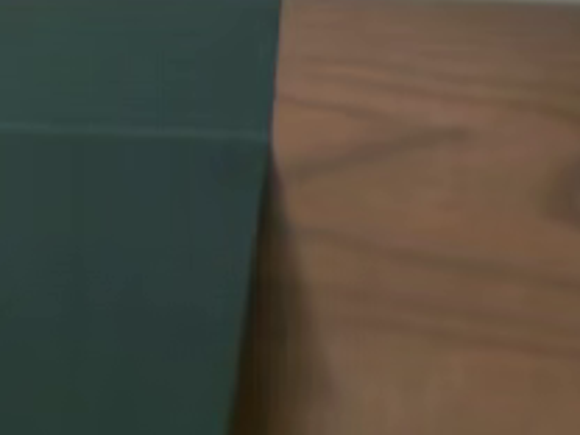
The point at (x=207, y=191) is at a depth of 38.3 cm.
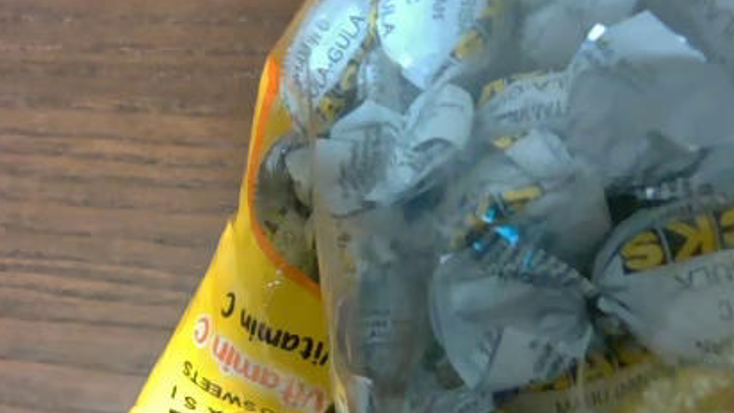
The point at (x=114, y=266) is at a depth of 12.4 cm.
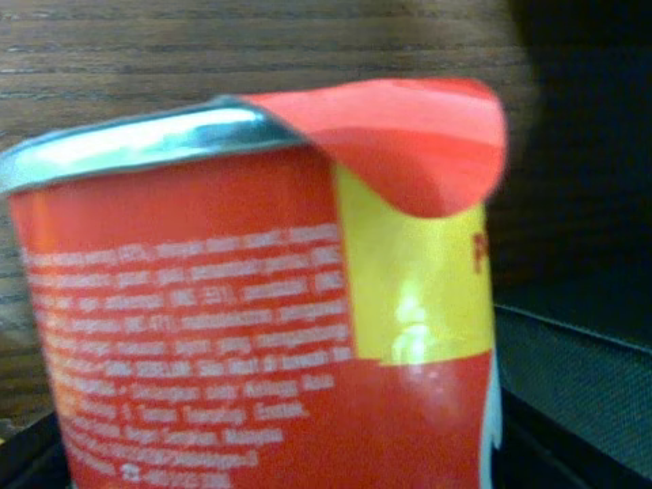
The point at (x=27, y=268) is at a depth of 5.8 cm.
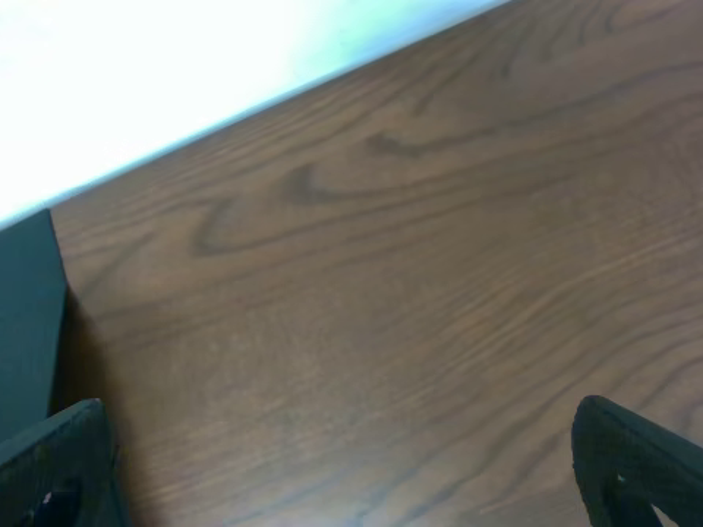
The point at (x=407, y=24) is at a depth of 39.7 cm.
